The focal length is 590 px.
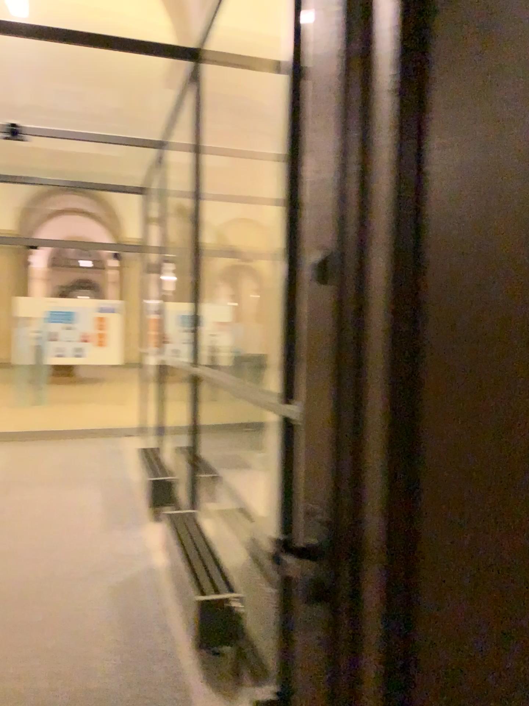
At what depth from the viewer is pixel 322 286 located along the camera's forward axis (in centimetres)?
90

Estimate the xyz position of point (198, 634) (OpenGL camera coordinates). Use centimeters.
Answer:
(-28, -124, -253)

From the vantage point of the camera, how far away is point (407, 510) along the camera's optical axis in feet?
2.27

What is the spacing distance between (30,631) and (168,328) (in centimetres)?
201

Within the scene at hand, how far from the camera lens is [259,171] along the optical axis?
11.1 feet

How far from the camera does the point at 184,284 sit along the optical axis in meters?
3.88

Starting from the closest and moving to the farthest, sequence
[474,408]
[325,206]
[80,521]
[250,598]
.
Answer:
[474,408] < [325,206] < [250,598] < [80,521]

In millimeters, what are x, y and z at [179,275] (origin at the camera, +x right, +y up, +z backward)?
(-565, 465, -3936)

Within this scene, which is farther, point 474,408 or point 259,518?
point 259,518

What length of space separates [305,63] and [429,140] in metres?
0.37

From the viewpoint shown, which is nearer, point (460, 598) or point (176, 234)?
point (460, 598)

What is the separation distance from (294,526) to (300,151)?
2.02 feet

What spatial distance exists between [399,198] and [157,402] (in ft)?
11.6

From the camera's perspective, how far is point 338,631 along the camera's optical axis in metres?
0.87

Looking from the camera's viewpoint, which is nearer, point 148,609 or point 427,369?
point 427,369

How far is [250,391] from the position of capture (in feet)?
7.71

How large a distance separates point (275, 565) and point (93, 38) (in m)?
3.79

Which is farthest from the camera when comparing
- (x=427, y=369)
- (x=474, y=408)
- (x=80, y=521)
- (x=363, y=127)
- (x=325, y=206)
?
(x=80, y=521)

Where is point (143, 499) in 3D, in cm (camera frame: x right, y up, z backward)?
(-91, -116, -444)

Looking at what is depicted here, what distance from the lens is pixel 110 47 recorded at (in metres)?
3.65

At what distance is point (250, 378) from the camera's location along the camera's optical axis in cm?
248

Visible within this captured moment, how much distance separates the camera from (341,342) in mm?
848

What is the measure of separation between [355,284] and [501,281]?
0.24 metres
